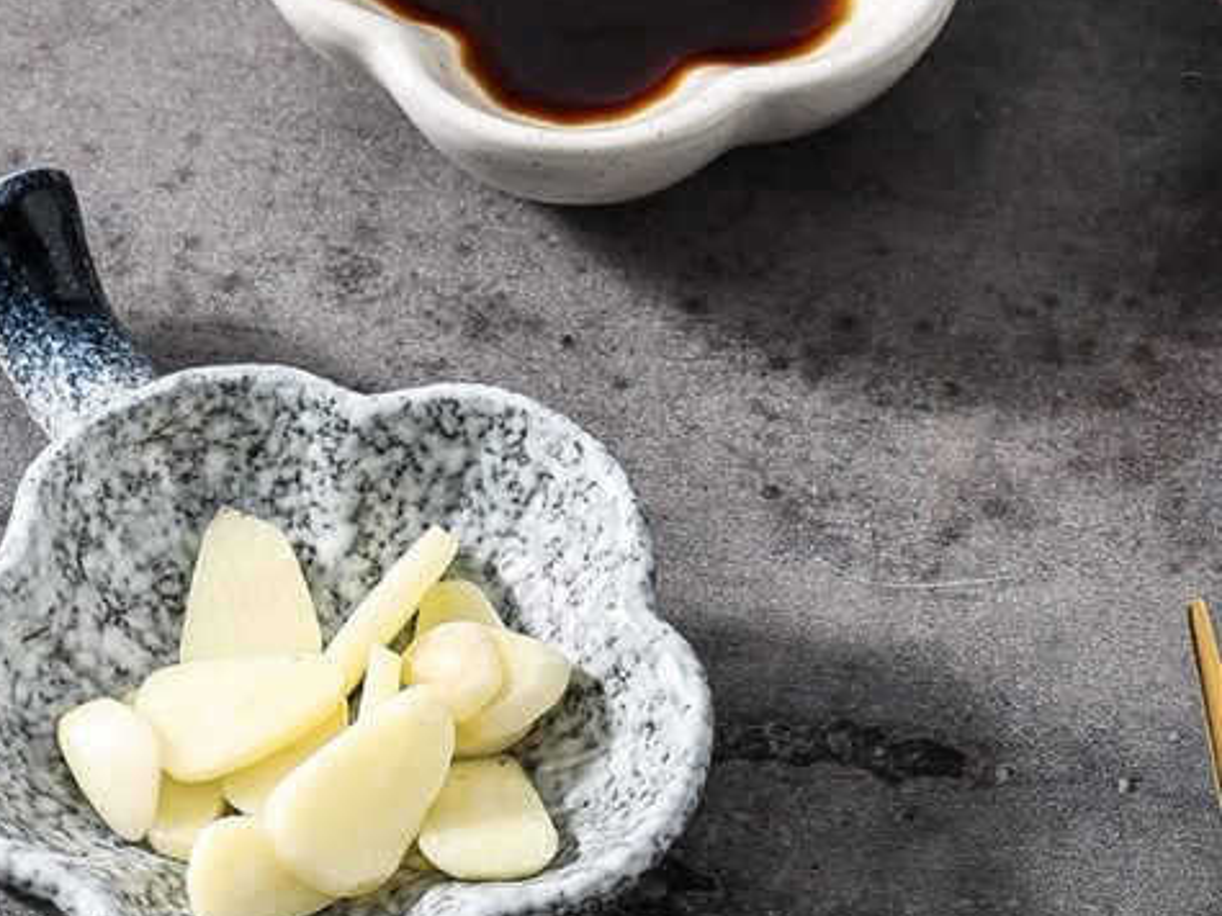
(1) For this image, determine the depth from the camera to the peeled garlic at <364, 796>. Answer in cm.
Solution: 44.4 cm
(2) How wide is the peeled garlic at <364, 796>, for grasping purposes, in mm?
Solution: 15 mm
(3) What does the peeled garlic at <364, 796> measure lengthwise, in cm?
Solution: 2.5 cm
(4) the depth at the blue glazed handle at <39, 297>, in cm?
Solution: 50.6 cm
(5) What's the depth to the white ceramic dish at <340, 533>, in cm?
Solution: 48.4 cm
